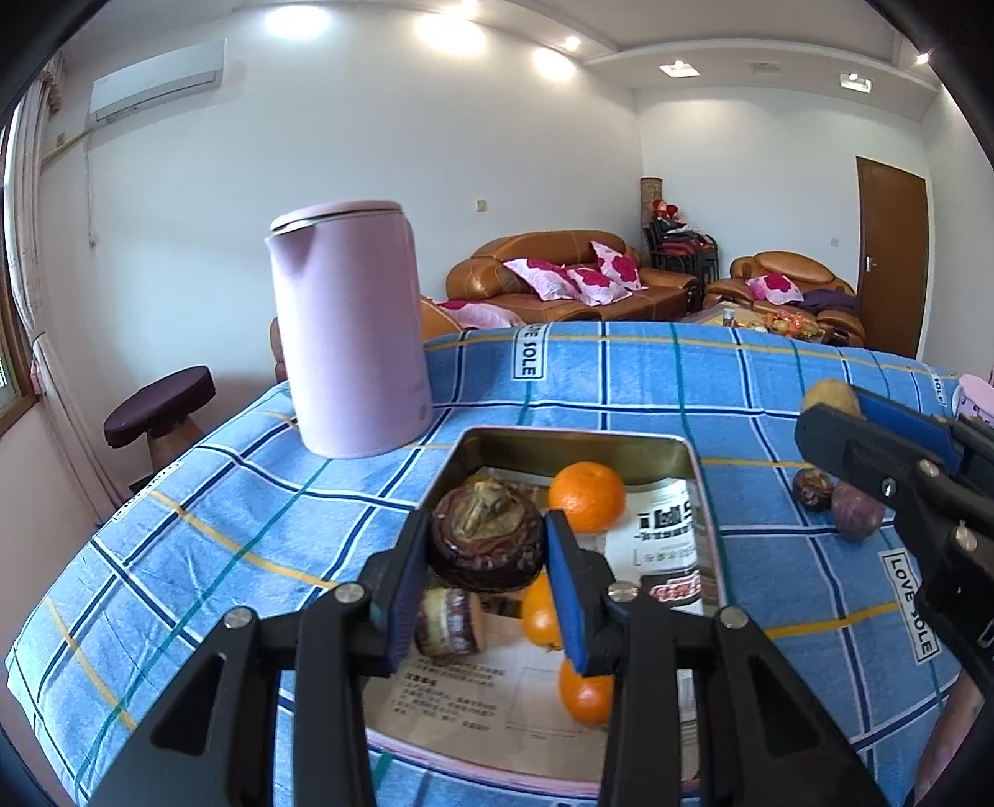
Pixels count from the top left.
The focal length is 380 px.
Q1. Moving the stool at [158, 407] horizontally to reach the dark brown mangosteen at [486, 537]: right or left?
A1. right

Q2. To get to the small brown fruit at [448, 622], must the stool at [158, 407] move right or left in the picture?
A2. right

Q3. Measured from the small brown fruit at [448, 622], is the stool at [158, 407] up or down in the camera frame?
A3. up

Q4. Which direction, right or left, gets the tall pink kettle at [348, 328] over to the stool at [158, 407]?
A4. left

Q5. To get to the stool at [158, 407], must the metal tin at [572, 437] move right or left in the picture?
A5. left

Q6. To reach the dark brown mangosteen at [486, 537] in this image, which way should the stool at [158, 407] go vertically?
A6. down

